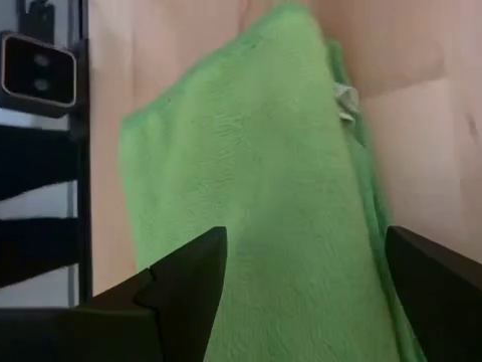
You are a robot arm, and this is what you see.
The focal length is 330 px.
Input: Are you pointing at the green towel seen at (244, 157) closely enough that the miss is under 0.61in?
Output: No.
